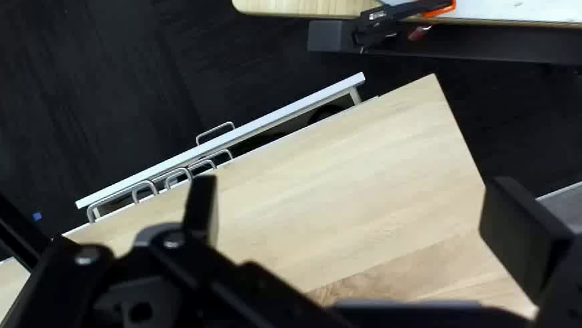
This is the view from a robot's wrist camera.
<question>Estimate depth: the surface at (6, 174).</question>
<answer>~58.8 in.</answer>
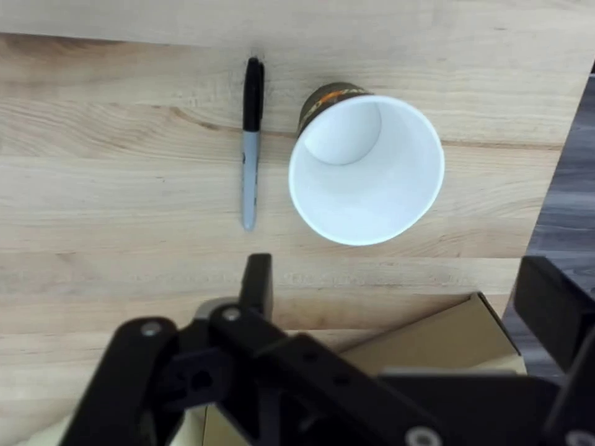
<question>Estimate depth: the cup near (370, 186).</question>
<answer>~12.5 in.</answer>
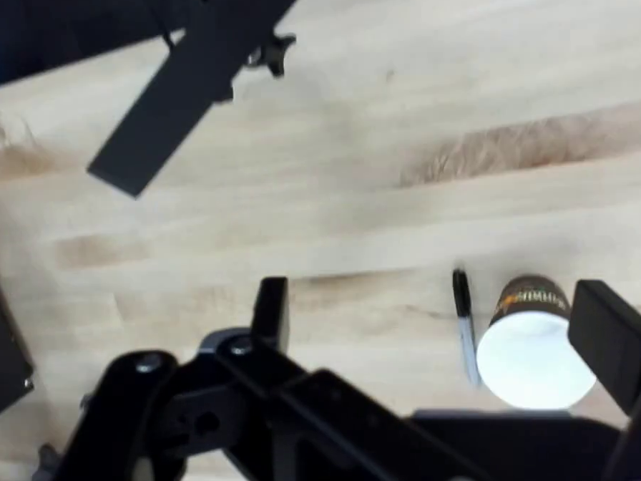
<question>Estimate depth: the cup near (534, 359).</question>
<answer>~15.8 in.</answer>
